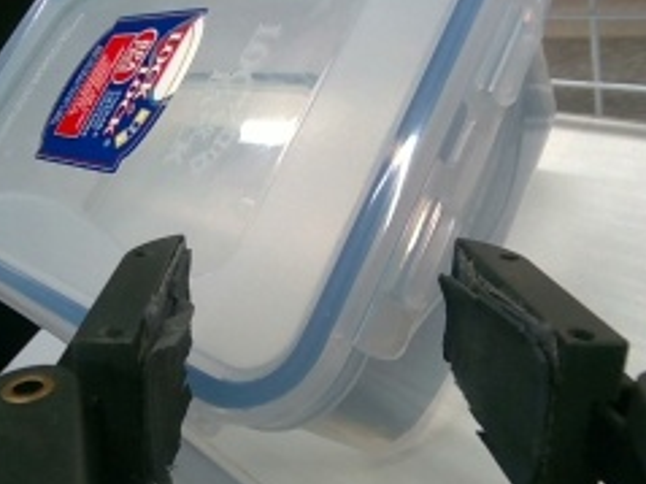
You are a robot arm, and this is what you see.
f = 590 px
(1) So how far away from us is the point at <290, 469> in this picture? No need to be exact. Tell me briefly.
Solution: Its depth is about 358 millimeters.
(2) How far does the camera sit from the point at <571, 269>? No need to be exact. Tell me briefly.
Solution: It's roughly 392 millimeters from the lens.
(3) Is the point at <506, 369> more in the foreground than the point at <344, 477>? Write 1 for yes and 0 for no.
Solution: 1
(4) What is the distance between the camera and the point at <595, 171>? No need to be exact. Tell me briefly.
Solution: Depth: 434 millimeters.
(5) I'm checking: the point at <536, 444> further than 50 millimeters from the camera? Write 1 for yes and 0 for no.
Solution: 1
(6) Now find how far the point at <506, 369> is from the point at <571, 269>. No need to be exact. Tell me briefly.
Solution: Approximately 339 millimeters.
(7) Estimate the distance that separates the point at <536, 444> and the point at <595, 171>. No need to be exact. Tell me briefly.
Solution: Approximately 404 millimeters.
